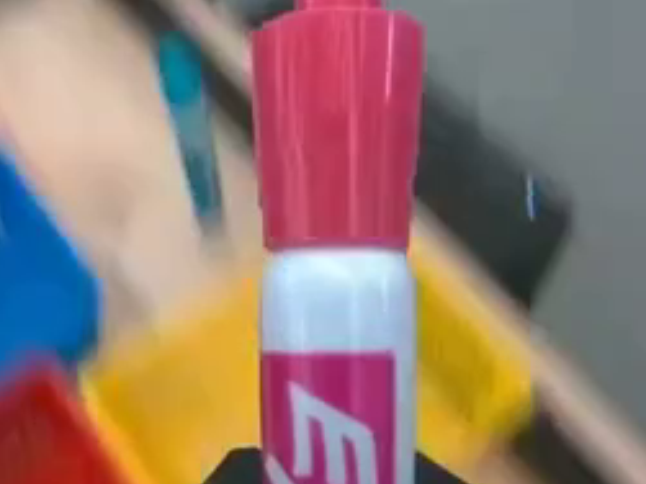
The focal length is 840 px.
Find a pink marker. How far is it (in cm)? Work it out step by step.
Position in the image: (335, 50)
Edge pixels: (263, 384), (413, 384)
Size in pixels = 413 − 263 = 150 px
True size ≈ 1.5 cm
Depth = focal length × true size ÷ size in pixels = 840 × 1.5 ÷ 150 = 8.4 cm
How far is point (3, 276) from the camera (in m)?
0.43
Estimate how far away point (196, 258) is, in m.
0.43
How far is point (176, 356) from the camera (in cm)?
36.0
